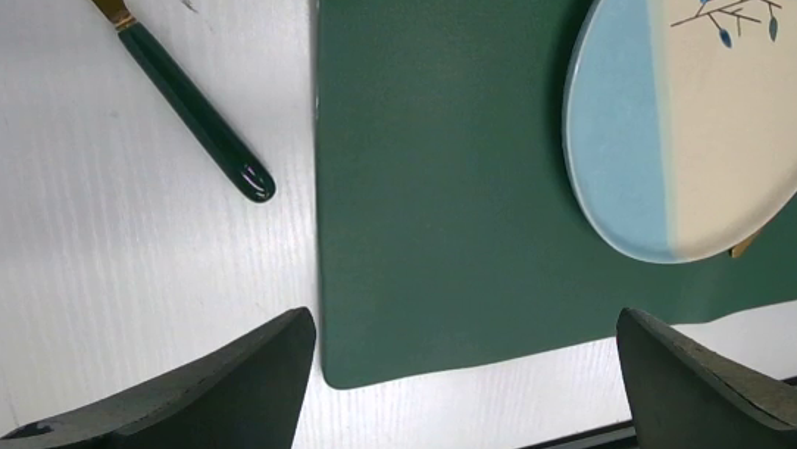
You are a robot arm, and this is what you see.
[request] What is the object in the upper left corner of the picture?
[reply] a utensil with a glossy green handle
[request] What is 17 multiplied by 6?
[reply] 102
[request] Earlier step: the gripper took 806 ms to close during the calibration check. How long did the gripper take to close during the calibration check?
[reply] 806 ms
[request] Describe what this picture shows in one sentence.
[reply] Two dark gripper fingers reach over a pale table with a dark green mat, a blue and cream plate resting on it, and a green-handled utensil lying to the left.
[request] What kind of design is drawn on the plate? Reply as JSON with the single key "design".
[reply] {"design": "a branch with small blue buds or leaves"}
[request] What's the straight-line gap from fingertip to the point at pixel (158,55), in inches? No need to be exact. Answer in JSON.
[reply] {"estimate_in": 6}
